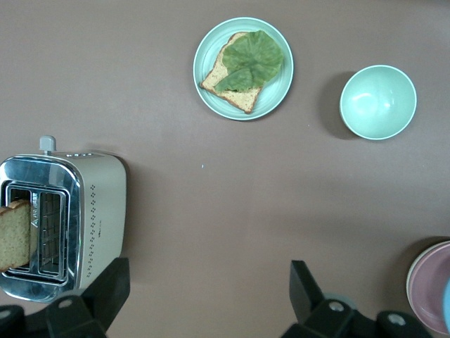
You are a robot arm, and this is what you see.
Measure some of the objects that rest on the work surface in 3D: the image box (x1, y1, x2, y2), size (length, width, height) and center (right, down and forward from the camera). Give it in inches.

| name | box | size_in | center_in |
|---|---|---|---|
| mint green bowl | [340, 65, 417, 140] | [5.2, 5.2, 1.6] | [11.5, -5.0, 20.8] |
| mint green plate | [193, 18, 293, 120] | [7.8, 7.8, 0.7] | [1.4, -8.0, 21.9] |

